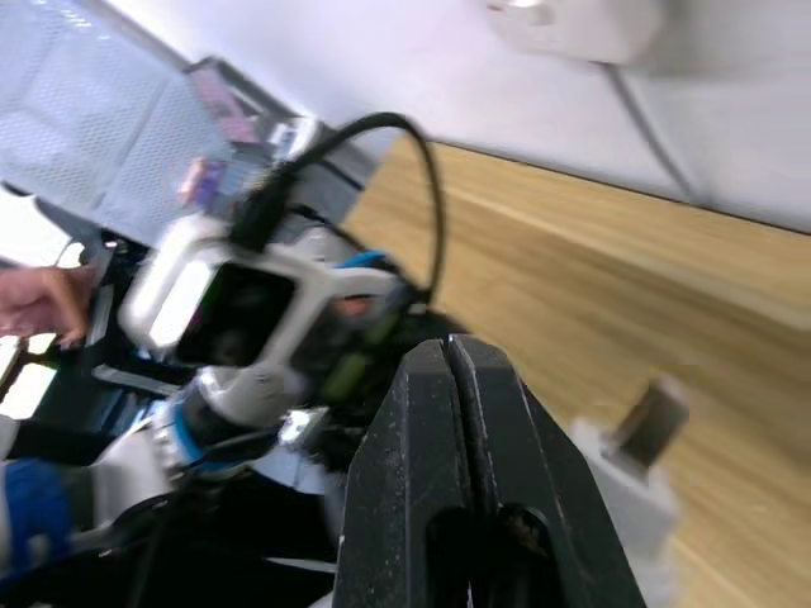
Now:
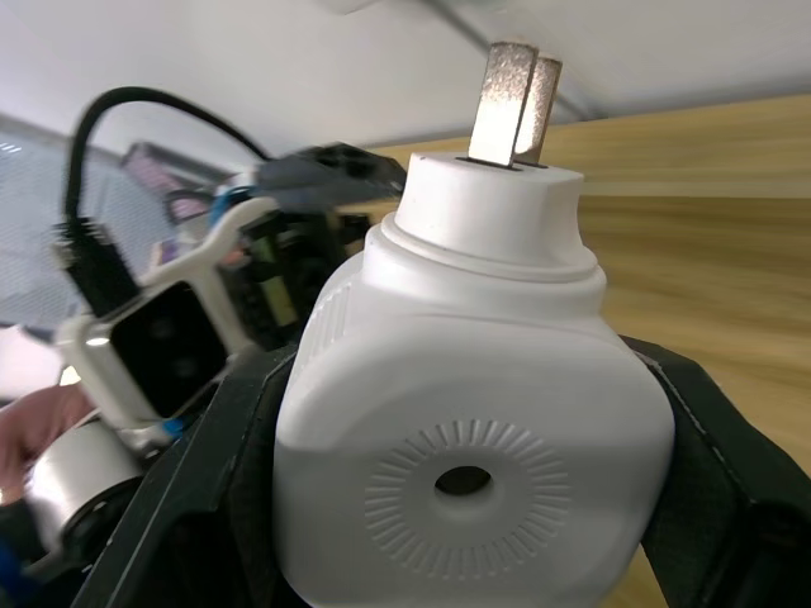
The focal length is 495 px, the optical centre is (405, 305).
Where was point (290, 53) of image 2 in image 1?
[426, 44]
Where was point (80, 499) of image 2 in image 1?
hidden
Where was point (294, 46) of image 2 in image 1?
[435, 40]
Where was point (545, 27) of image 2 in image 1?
[704, 122]
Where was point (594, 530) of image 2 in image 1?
out of view
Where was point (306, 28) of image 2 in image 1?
[458, 32]
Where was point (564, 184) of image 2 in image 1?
moved
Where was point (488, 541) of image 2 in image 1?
out of view
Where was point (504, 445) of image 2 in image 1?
out of view
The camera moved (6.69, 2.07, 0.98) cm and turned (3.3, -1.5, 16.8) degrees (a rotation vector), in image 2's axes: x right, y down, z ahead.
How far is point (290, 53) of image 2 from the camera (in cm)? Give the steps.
Match in image 1: (426, 44)
Lens distortion: small
With the camera's turn undone = (426, 44) rotated by (-3.3, 1.5, -16.8) degrees = (368, 82)
Shift in x = 368 - 290 = 78 px
Pixels from centre = 368 - 405 = -37 px
Depth = (focal length * move right - pixels from centre * move ahead) / shift = (495 * 6.69 - (-37) * 0.98) / 78 = (3311.55 - (-36.26)) / 78 = 3347.81 / 78 = 42.9 cm
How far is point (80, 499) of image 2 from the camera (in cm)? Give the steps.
Match in image 1: hidden, so can't triangulate
Depth ~ 27.2 cm
